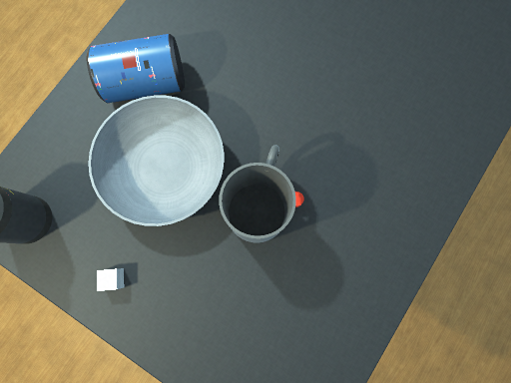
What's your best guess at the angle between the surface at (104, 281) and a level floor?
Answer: 0 degrees
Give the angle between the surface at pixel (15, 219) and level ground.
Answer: 90 degrees
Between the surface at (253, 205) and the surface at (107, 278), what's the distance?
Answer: 21 centimetres
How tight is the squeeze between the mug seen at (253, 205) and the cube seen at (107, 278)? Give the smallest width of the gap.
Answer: 15 centimetres
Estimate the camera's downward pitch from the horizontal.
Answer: 80 degrees
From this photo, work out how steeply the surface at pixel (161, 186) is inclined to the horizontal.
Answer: 0 degrees
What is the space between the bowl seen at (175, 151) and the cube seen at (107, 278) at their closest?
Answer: 6 centimetres
